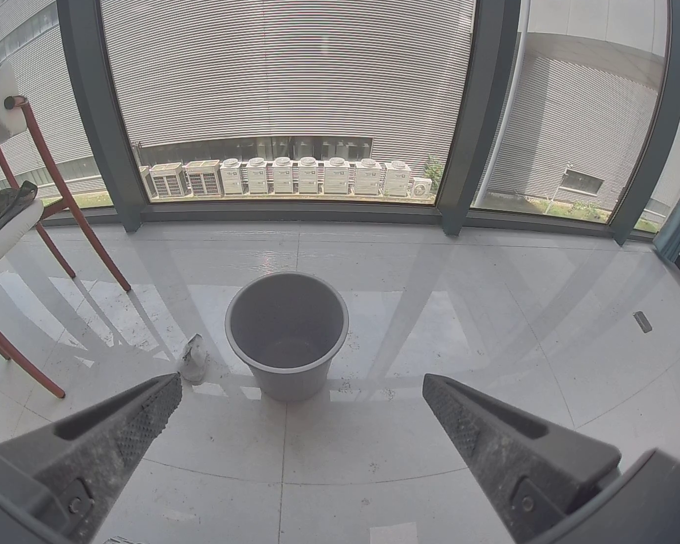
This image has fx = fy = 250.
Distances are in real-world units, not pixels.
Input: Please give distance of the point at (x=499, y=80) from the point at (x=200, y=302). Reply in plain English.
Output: The distance is about 1.165 meters.
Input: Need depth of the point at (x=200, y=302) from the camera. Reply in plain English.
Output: About 0.729 meters from the camera.
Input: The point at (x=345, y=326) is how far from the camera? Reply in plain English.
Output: 0.456 meters.
